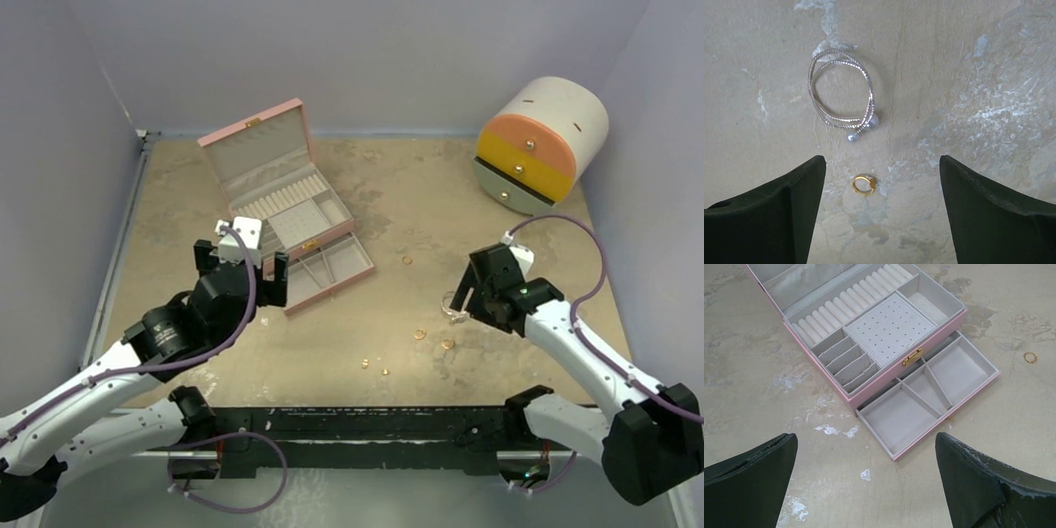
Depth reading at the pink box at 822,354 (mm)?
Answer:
It's roughly 341 mm from the lens.
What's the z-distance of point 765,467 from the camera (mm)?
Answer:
It's 105 mm away.
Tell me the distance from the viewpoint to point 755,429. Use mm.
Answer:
The camera is 383 mm from point 755,429.
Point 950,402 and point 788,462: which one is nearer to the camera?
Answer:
That would be point 788,462.
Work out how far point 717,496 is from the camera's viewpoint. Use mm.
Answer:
Point 717,496 sits about 73 mm away.
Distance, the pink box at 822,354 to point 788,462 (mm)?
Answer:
approx 232 mm
